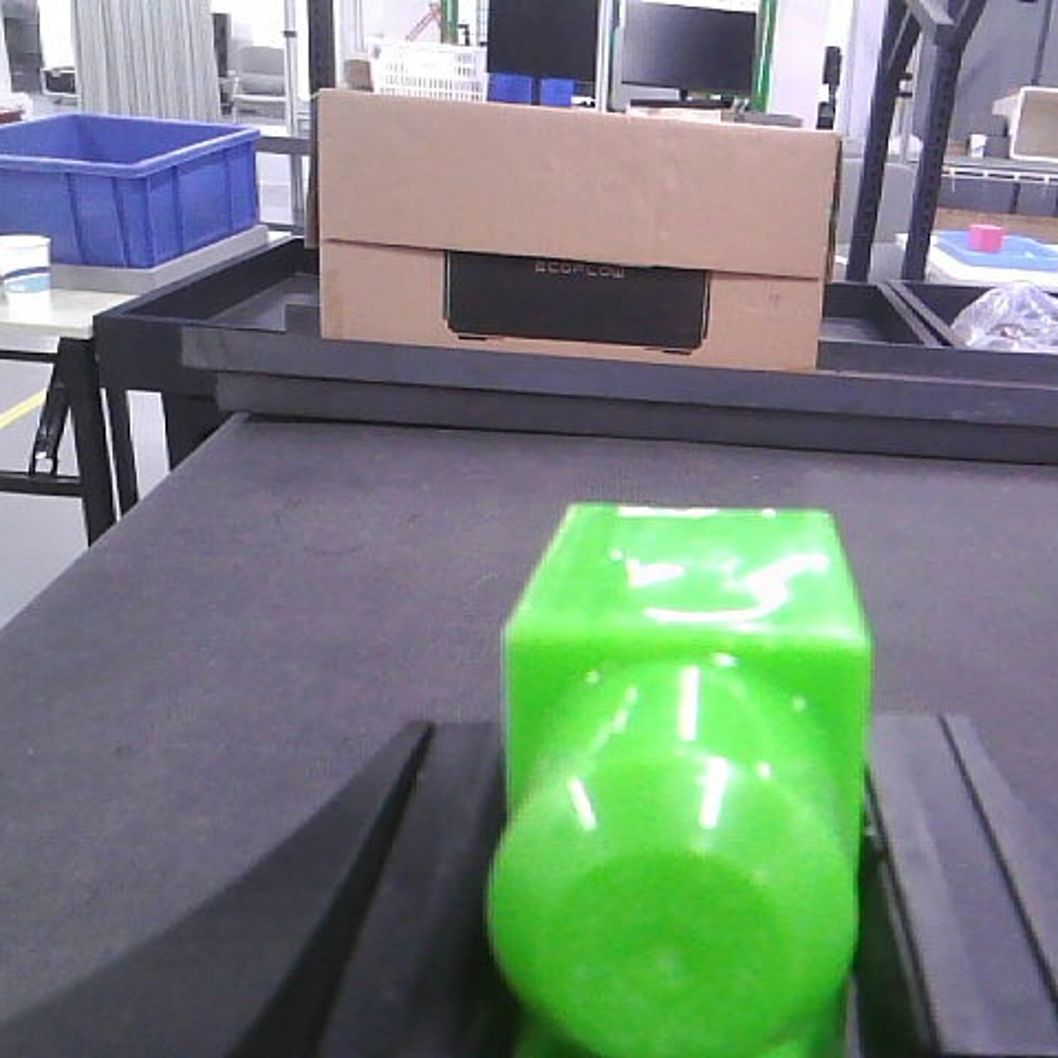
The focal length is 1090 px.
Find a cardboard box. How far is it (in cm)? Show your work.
Position in the image: (571, 232)
Edge pixels: (319, 217), (831, 248)
Apparent size = sqrt((831 - 319)^2 + (248 - 217)^2) = 513 px
Physical size ≈ 44.6 cm
Depth = focal length * physical size / apparent size = 1090 * 44.6 / 513 = 94.8 cm
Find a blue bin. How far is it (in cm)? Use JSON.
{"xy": [109, 186], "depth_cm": 143.5}
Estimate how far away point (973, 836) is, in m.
0.093
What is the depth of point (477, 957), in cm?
8.6
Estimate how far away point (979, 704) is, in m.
0.647
